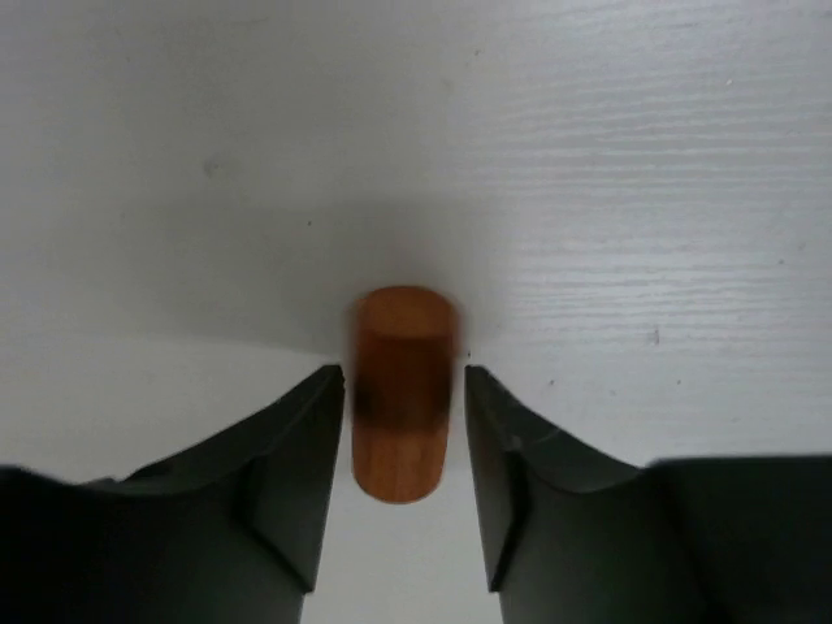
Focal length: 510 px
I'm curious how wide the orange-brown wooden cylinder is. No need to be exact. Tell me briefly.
The width of the orange-brown wooden cylinder is 3 centimeters.
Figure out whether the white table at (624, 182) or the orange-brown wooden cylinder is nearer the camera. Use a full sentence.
The nearer to the camera, of the orange-brown wooden cylinder and the white table, is the white table.
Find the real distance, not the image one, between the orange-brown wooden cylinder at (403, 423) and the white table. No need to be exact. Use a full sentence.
The 3D distance between the orange-brown wooden cylinder and the white table comes to 9 centimeters.
